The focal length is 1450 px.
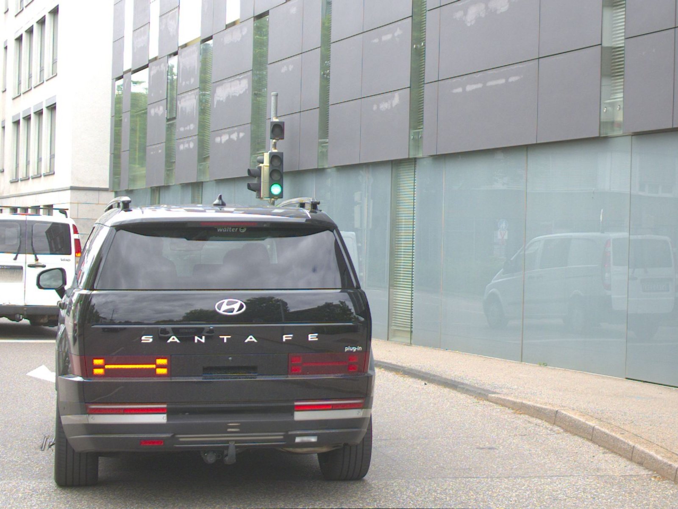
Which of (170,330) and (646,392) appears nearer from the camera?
(170,330)

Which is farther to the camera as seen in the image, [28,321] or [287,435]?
[28,321]

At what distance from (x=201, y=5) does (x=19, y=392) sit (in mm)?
22108

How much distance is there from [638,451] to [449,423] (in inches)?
96.5

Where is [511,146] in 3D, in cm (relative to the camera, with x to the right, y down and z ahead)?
(229, -142, 1923)

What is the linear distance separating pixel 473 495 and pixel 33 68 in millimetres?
51757

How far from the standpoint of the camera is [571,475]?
373 inches

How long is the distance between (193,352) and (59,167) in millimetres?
46167

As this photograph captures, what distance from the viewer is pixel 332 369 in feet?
25.5

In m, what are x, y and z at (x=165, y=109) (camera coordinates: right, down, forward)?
(-4.46, -3.69, 37.30)

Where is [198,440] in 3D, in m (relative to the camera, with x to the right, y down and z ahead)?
(-0.73, 0.97, 7.60)

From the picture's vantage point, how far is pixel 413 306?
22.7m

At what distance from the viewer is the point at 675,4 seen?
51.3 ft

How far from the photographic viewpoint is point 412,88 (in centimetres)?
2228

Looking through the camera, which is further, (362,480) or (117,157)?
(117,157)

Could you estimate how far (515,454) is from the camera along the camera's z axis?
34.2 feet

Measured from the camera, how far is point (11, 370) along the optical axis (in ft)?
54.1

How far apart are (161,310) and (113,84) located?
41451mm

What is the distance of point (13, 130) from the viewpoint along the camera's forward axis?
63.4m

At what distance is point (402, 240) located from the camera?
2300cm

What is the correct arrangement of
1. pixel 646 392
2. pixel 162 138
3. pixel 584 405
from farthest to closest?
pixel 162 138 → pixel 646 392 → pixel 584 405

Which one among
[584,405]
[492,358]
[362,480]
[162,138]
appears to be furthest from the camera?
[162,138]

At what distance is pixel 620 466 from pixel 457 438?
5.79 feet
